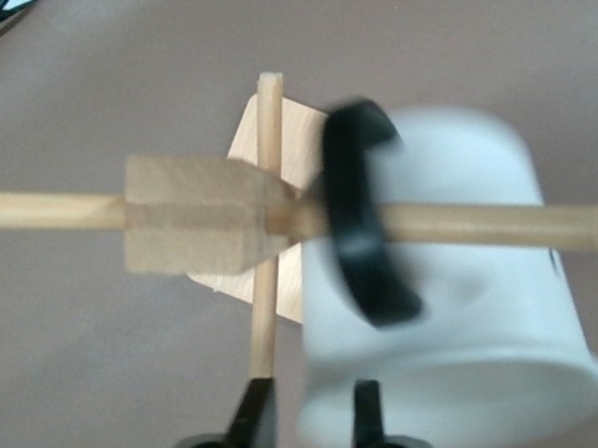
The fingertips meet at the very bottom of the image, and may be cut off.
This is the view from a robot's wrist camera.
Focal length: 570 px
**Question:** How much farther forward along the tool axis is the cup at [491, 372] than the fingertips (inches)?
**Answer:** ~1.4 inches.

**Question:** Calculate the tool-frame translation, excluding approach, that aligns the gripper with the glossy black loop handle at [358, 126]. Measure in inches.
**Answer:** Right: 0.5 inches, up: 3.4 inches.

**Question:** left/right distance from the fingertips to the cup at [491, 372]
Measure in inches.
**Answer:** Right: 2.4 inches.

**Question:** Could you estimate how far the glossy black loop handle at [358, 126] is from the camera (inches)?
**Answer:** ~5.5 inches.

